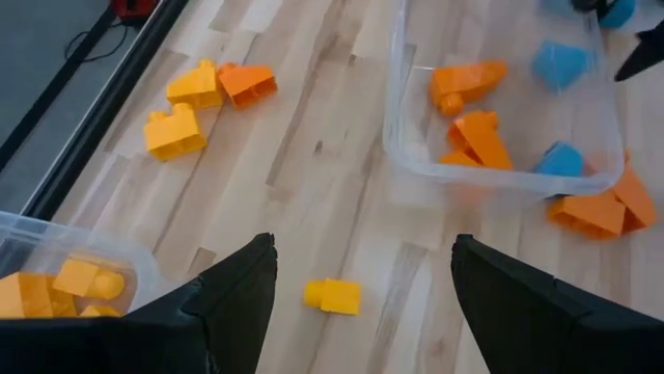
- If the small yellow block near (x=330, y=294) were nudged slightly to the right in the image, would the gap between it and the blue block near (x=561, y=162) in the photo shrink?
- yes
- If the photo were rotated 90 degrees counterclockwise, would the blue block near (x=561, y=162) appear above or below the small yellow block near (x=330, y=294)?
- above
